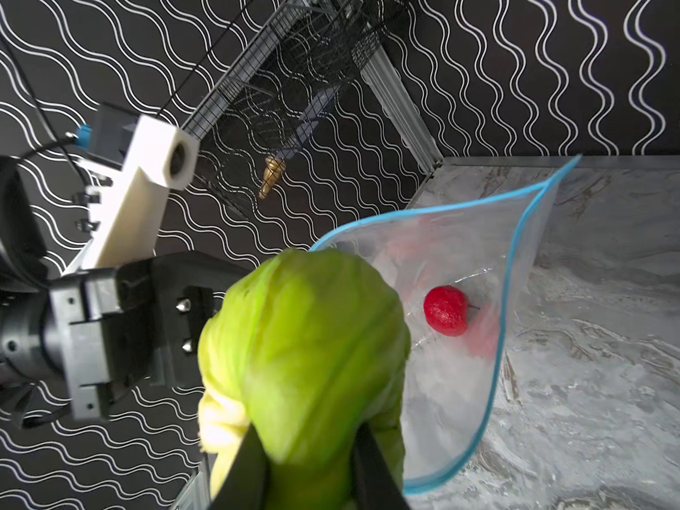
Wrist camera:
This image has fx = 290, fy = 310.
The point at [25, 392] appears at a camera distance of 15.2 cm.
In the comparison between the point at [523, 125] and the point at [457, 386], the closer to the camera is the point at [457, 386].
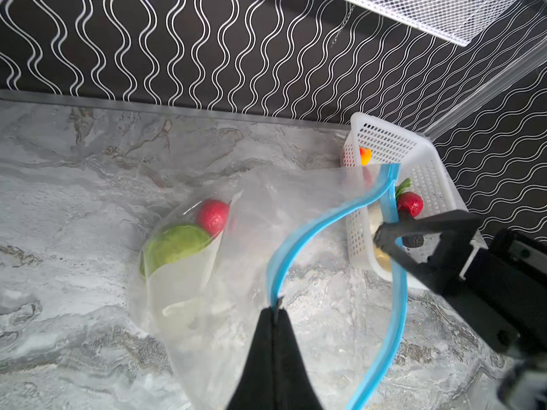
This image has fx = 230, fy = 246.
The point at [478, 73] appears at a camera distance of 62.3 cm.
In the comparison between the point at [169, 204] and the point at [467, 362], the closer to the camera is the point at [169, 204].
